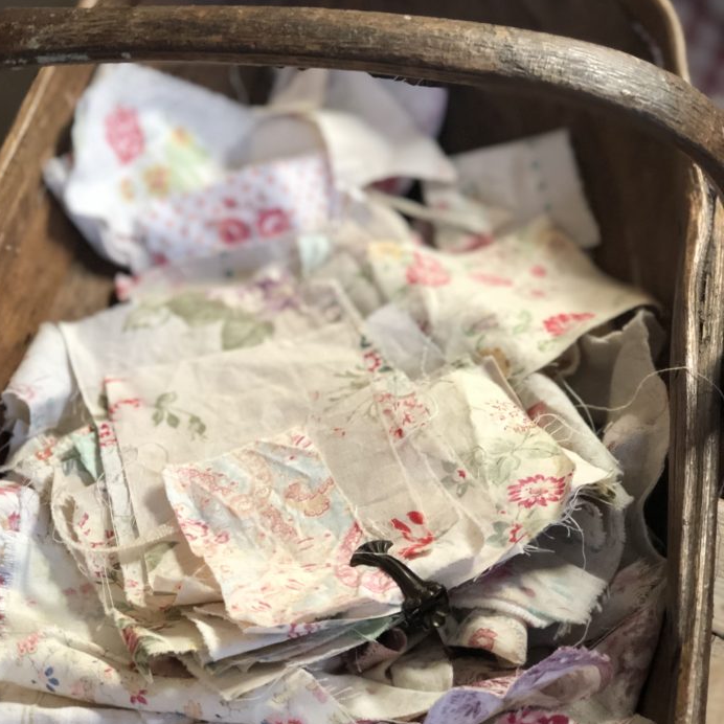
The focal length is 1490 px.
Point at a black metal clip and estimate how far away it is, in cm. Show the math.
Location: (411, 586)
Opposite edges: (364, 543), (447, 628)
Size in the image = √((447 - 364)² + (628 - 543)²) = 119 px
Actual size ≈ 4.5 cm
Depth = focal length × actual size / size in the image = 1490 × 4.5 / 119 = 56.3 cm
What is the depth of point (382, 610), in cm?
55.3
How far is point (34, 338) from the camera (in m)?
0.695
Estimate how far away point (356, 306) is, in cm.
71.4
